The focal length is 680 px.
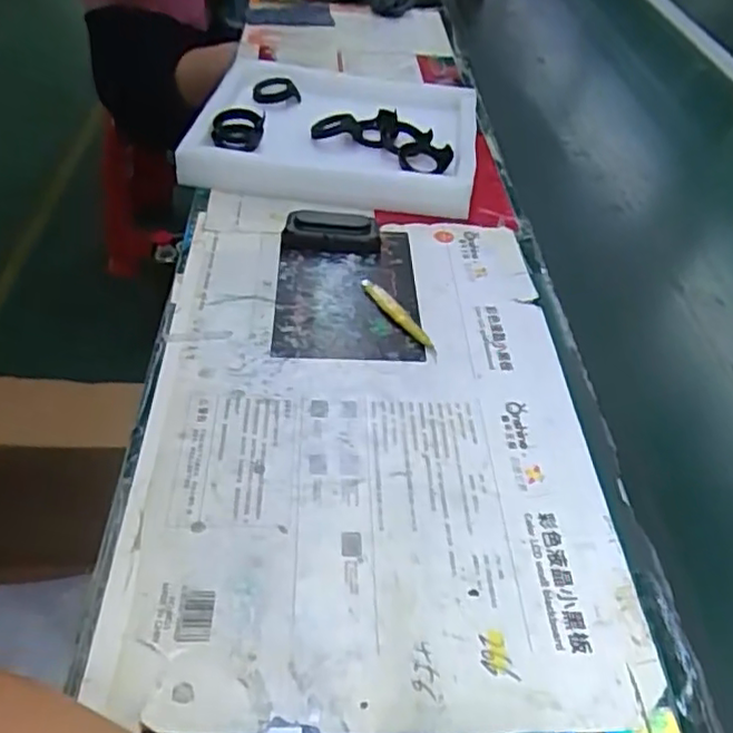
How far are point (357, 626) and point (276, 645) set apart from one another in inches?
2.10

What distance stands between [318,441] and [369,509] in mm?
77

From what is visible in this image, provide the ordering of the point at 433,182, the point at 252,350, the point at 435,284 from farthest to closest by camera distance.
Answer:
the point at 433,182, the point at 435,284, the point at 252,350

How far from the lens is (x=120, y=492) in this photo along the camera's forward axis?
20.26 inches

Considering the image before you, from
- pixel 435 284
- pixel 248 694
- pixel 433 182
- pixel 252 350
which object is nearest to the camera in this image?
pixel 248 694

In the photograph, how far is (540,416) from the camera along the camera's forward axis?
599mm

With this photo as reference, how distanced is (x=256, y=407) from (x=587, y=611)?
30.5 cm

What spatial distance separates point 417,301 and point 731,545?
73.8 centimetres

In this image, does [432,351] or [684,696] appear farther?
[432,351]

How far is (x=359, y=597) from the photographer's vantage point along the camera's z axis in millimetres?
462

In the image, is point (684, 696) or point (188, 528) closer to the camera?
point (684, 696)

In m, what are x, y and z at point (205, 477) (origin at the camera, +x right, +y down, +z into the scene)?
(-0.125, 0.086, 0.526)

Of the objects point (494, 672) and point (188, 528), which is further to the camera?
point (188, 528)

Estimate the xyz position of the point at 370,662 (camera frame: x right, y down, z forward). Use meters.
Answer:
(0.002, 0.189, 0.431)

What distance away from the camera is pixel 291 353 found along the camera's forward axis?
0.637m

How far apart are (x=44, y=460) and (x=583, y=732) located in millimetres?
932

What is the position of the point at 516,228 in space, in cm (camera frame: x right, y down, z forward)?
(18.0, -16.5, 81.1)

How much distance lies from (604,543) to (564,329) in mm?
237

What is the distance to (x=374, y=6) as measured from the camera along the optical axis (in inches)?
54.47

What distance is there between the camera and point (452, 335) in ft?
2.168

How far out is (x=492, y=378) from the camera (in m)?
0.629

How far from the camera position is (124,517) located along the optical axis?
0.501 m

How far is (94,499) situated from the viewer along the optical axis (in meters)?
1.158
